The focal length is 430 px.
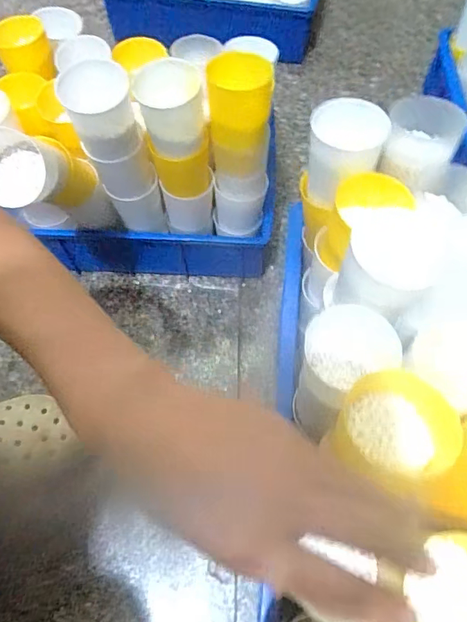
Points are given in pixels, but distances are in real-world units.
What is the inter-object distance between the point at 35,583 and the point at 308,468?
449 mm

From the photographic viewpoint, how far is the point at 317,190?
400 millimetres

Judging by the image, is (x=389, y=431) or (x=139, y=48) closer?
(x=389, y=431)

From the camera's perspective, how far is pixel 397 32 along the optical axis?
0.888 meters

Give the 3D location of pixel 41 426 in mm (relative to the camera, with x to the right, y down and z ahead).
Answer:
(-228, 137, 515)

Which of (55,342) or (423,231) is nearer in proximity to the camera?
(55,342)

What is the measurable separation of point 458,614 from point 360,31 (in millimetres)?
986

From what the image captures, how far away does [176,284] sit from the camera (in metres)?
0.647

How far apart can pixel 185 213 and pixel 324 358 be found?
31.1 centimetres

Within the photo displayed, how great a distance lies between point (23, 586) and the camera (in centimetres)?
47.6

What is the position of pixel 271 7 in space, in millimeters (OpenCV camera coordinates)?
(67, -537, 774)

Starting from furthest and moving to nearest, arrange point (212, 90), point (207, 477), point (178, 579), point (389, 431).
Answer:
1. point (178, 579)
2. point (212, 90)
3. point (389, 431)
4. point (207, 477)

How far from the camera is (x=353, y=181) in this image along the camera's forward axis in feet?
1.153

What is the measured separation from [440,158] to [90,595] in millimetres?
567

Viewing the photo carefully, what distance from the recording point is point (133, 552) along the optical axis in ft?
1.625

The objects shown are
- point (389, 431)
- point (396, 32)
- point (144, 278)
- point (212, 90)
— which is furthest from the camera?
point (396, 32)

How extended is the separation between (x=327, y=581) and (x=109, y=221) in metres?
0.492

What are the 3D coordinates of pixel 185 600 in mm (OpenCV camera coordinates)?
(-53, 322, 480)

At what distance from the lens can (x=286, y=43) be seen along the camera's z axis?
823 millimetres

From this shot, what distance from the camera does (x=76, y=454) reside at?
0.511m

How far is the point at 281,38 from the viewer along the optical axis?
815 millimetres

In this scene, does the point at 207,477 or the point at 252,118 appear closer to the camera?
the point at 207,477

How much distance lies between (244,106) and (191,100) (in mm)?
50
